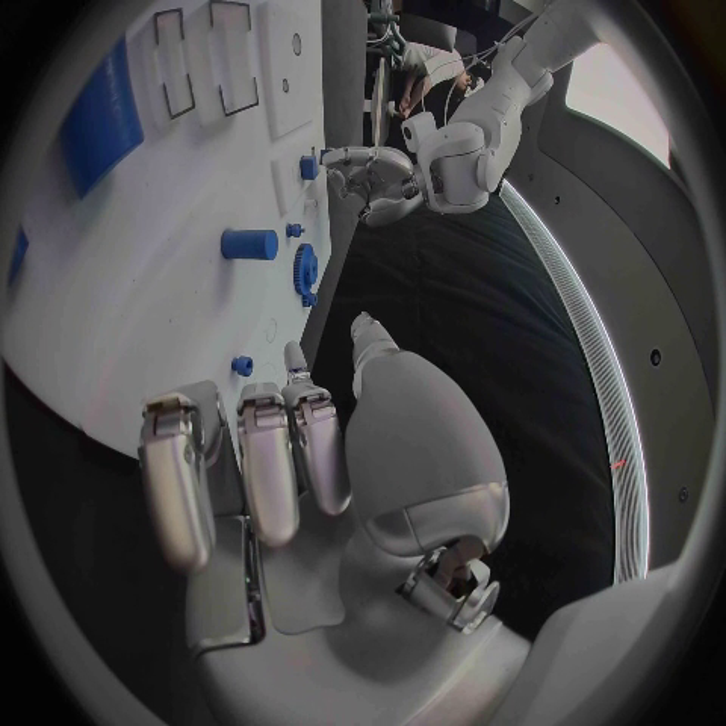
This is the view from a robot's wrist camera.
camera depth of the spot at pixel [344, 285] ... 97cm
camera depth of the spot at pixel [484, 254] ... 124cm
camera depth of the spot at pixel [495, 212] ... 181cm
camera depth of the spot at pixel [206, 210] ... 9cm
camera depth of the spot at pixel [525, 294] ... 110cm
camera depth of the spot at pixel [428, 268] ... 107cm
